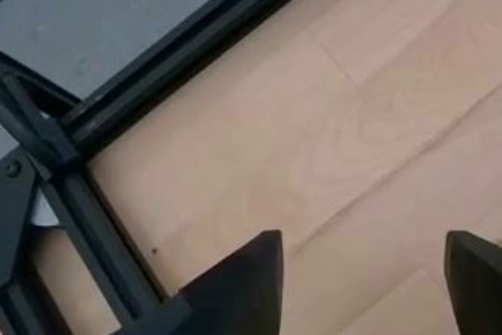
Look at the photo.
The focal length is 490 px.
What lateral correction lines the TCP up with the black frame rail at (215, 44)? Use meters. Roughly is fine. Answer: left by 0.07
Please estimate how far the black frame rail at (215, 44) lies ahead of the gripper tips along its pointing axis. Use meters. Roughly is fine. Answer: 0.19
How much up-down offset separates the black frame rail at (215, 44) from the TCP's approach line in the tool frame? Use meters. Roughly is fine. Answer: up by 0.03
